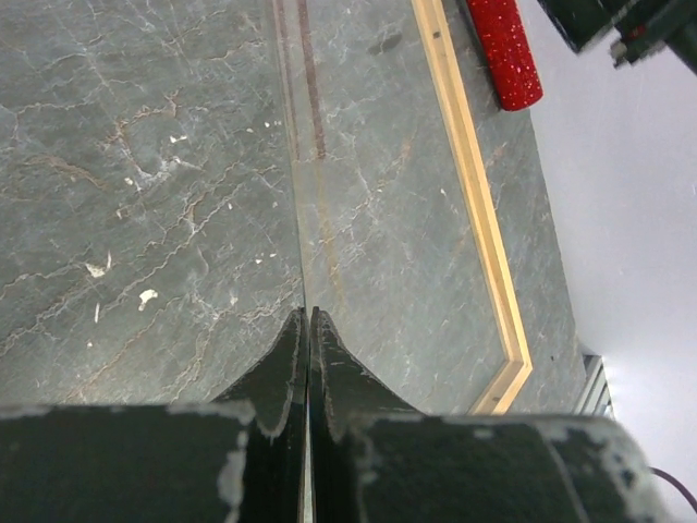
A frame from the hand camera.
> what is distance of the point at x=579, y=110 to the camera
0.571 meters
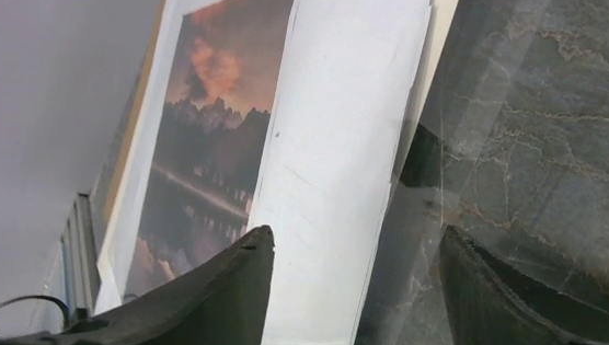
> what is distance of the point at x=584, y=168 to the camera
0.131 meters
